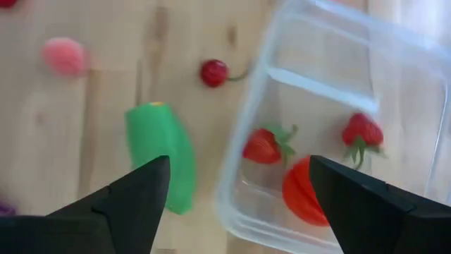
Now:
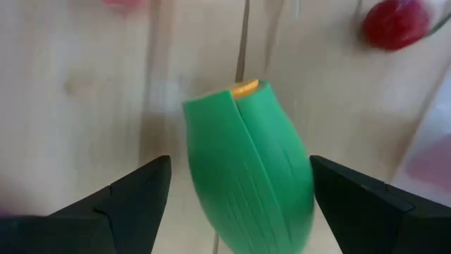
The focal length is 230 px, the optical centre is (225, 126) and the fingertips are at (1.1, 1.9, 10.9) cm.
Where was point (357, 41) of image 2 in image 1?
[199, 84]
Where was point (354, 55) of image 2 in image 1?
[198, 91]
